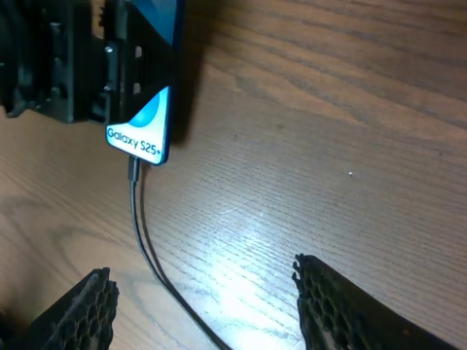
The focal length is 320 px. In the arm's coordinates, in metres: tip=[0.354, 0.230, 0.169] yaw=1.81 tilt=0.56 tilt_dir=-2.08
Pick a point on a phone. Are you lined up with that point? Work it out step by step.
Phone: pixel (139, 136)
Where the gripper would land: (286, 205)
Error right in the picture ≈ -0.113 m
Error up in the picture ≈ 0.055 m
Picture right, in the arm's axes = (cos(yaw), sin(yaw)) = (cos(1.81), sin(1.81)) = (-0.237, 0.972)
Picture up, in the arm's axes = (-sin(yaw), cos(yaw)) = (-0.972, -0.237)
Move = error right * picture right + error up * picture up = -0.113 * (-0.237, 0.972) + 0.055 * (-0.972, -0.237) = (-0.027, -0.123) m
Target = tip + move = (0.354, 0.230) + (-0.027, -0.123) = (0.327, 0.107) m
Length of the move = sqrt((-0.027)^2 + (-0.123)^2) = 0.126 m
Lined up (within 0.02 m)? 0.126 >= 0.02, so no
